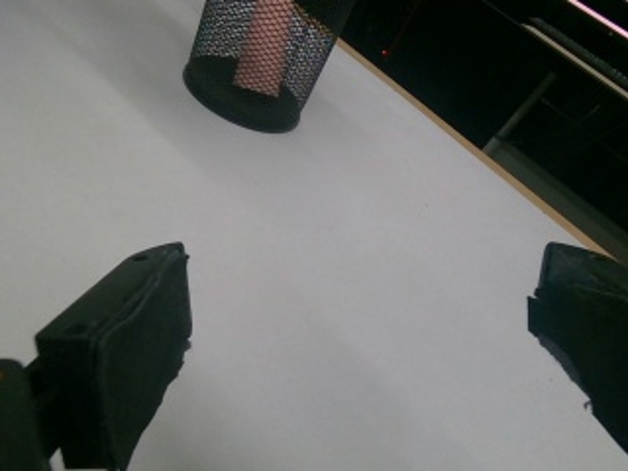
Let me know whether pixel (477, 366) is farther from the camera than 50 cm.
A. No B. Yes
A
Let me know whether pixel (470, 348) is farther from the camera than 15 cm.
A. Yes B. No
A
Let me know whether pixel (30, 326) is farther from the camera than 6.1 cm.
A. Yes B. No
A
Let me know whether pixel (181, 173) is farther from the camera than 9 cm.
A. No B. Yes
B
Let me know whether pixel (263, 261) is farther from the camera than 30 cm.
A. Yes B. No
B
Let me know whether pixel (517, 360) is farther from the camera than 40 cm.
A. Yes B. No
B
